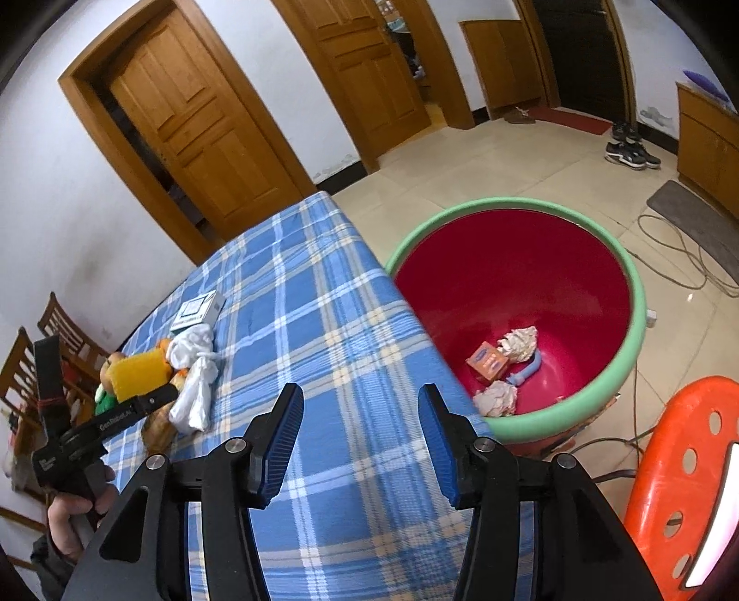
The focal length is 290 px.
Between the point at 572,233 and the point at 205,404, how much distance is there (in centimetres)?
38.4

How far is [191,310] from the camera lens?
329mm

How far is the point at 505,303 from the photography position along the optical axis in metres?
0.368

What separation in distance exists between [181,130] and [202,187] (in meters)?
0.501

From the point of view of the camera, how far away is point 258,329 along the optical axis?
270mm

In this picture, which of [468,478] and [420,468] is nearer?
[468,478]

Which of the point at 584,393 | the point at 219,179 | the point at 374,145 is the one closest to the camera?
the point at 584,393

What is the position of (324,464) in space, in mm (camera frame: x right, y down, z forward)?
(-24, 92, 160)

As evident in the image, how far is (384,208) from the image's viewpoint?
142.9 cm

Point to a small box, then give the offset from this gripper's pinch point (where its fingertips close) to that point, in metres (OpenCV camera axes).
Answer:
(487, 363), offset (0.179, 0.031, 0.251)

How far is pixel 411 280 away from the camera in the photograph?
0.999 ft

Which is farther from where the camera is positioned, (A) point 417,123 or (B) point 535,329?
(A) point 417,123

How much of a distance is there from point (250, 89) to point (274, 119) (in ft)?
0.852

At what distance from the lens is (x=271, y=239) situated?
1.255 ft

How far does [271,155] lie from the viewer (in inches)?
65.05

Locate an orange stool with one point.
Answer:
[684, 486]

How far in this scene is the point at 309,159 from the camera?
1.591 m

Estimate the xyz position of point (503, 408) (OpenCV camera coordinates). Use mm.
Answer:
(188, 124, 336)

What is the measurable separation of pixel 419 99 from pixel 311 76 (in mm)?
1106
